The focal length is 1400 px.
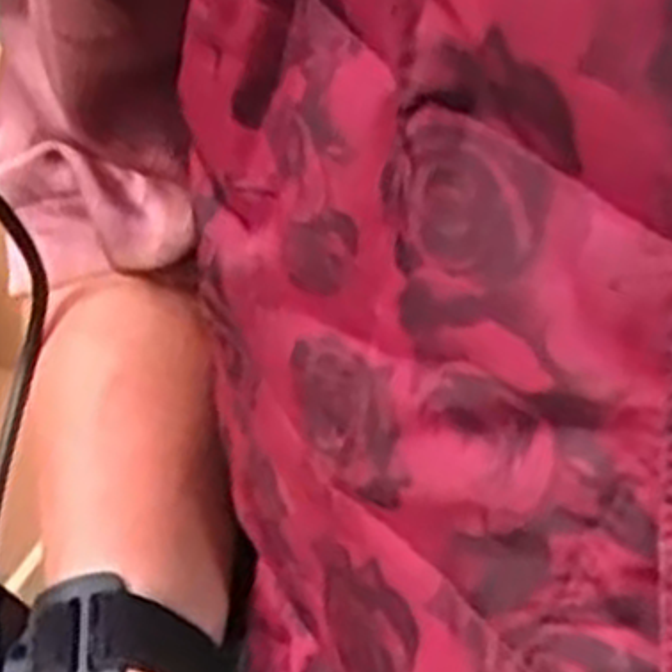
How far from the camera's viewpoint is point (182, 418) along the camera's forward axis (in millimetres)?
400

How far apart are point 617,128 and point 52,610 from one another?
0.693ft

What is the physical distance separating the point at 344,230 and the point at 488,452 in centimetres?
4.7

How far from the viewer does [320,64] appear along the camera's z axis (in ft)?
0.822

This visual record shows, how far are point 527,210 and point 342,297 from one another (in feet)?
0.148

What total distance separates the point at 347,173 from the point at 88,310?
182mm

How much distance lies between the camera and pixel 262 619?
1.284 feet

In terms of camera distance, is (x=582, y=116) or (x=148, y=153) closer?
(x=582, y=116)

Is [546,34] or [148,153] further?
[148,153]

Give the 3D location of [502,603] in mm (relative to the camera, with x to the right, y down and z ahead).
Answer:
(30, 49, 256)

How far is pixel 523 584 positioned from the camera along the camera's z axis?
0.252 metres

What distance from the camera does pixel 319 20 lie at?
251mm

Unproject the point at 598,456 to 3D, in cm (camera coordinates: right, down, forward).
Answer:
(4.3, 2.0, 23.7)

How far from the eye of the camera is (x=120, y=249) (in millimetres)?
396

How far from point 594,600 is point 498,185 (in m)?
0.074

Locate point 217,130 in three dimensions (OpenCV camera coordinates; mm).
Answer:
(-24, -41, 284)

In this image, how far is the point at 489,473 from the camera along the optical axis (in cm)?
24.8

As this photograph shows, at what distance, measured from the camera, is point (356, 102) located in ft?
0.809

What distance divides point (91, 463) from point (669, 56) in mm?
233

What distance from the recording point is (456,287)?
240mm
